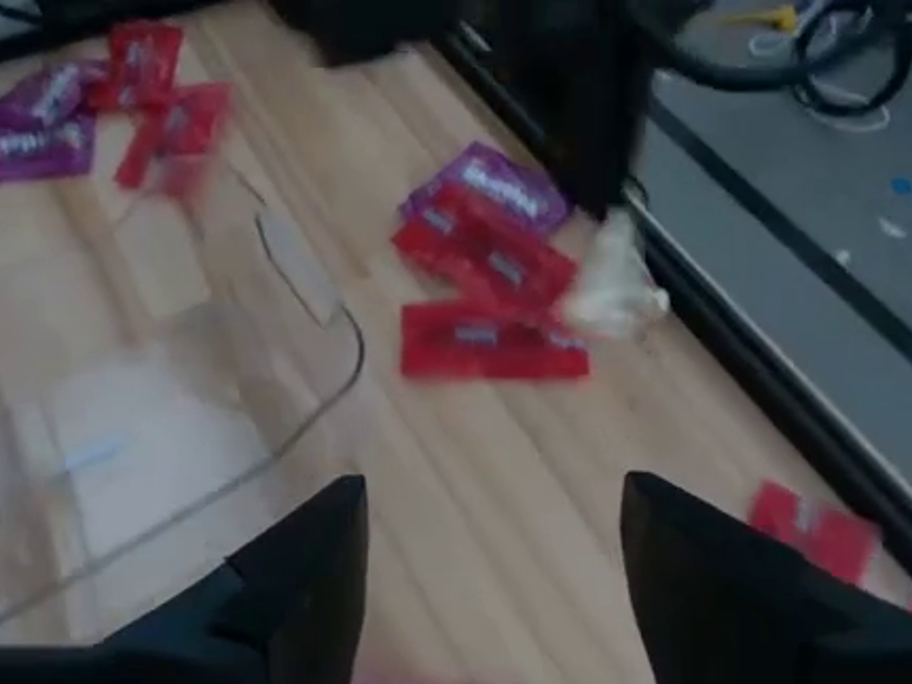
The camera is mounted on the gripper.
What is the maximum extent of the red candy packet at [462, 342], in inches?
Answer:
4.2 inches
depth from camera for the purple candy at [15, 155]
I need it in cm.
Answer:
49.8 centimetres
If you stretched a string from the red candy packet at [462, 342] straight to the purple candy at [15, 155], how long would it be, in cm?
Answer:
35.7 centimetres
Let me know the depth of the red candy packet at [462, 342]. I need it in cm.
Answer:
41.6 centimetres
